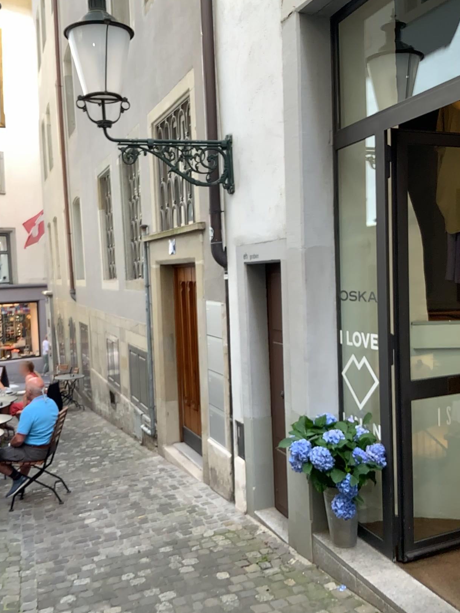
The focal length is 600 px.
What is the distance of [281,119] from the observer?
374 cm

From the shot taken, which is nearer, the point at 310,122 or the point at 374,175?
the point at 374,175

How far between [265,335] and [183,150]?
1.53 meters

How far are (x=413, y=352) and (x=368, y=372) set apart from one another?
0.37m

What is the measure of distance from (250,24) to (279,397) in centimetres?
266

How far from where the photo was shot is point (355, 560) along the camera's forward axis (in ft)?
11.1

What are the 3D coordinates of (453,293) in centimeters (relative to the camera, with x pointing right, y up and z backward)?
(153, 9, -417)

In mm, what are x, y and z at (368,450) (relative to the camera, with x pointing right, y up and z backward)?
(783, -813, -3412)

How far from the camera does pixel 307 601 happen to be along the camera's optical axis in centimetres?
322

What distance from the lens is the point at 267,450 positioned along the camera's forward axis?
15.2 feet

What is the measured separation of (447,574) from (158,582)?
1665 millimetres

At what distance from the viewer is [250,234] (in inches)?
172

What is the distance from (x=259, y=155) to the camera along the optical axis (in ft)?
13.6

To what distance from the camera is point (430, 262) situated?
13.8 feet

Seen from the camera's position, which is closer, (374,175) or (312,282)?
(374,175)

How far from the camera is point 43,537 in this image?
4.62m

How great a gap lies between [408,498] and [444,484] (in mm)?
736

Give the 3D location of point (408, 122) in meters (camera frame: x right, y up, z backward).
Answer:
(1.01, 1.04, -3.44)

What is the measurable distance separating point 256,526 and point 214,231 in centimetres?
231

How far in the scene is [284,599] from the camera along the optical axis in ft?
10.7
